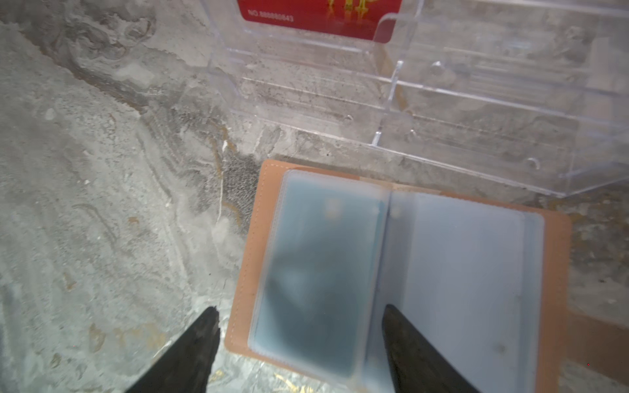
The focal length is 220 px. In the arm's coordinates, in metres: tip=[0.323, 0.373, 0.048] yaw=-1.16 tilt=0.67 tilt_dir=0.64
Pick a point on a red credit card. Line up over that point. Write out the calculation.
Red credit card: pixel (350, 18)
Spot straight below the gripper: (309, 306)
Error right in the picture ≈ 0.025 m
Error up in the picture ≈ 0.135 m
Picture right, in the arm's axes = (cos(yaw), sin(yaw)) = (cos(-1.16), sin(-1.16)) = (0.399, -0.917)
Picture up, in the arm's axes = (-sin(yaw), cos(yaw)) = (0.917, 0.399)
Move = error right × picture right + error up × picture up = 0.025 × (0.399, -0.917) + 0.135 × (0.917, 0.399) = (0.134, 0.031) m
Goal = tip + move = (0.323, 0.373) + (0.134, 0.031) = (0.457, 0.404) m
Length of the move = √(0.134² + 0.031²) = 0.138 m
Lined up already (within 0.02 m)? 0.138 ≥ 0.02, so no
